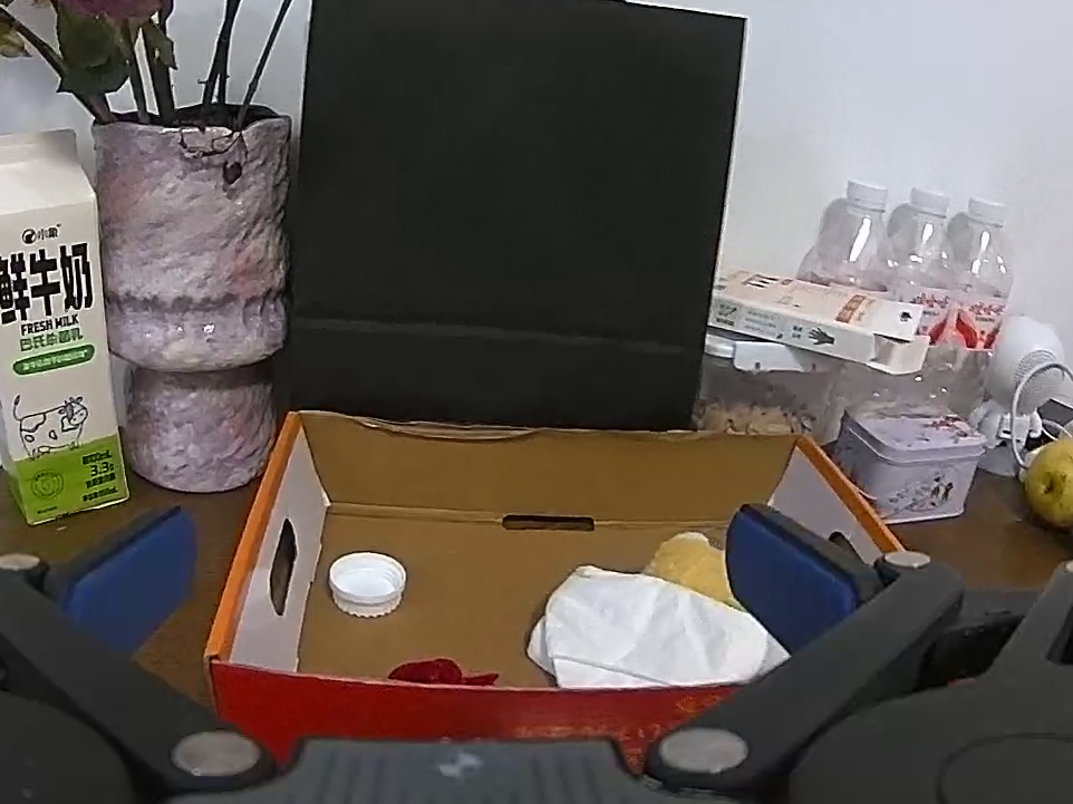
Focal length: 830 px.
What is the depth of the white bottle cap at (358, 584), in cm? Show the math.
Actual span ≈ 4.2 cm
Edge pixels: (326, 584), (406, 584)
Span in the image = 406 - 326 = 80 px
Distance = focal length · actual span / span in the image = 830 · 4.2 / 80 = 43.6 cm
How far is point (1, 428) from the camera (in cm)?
43.5
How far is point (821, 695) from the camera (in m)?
0.07
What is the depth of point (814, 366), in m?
0.50
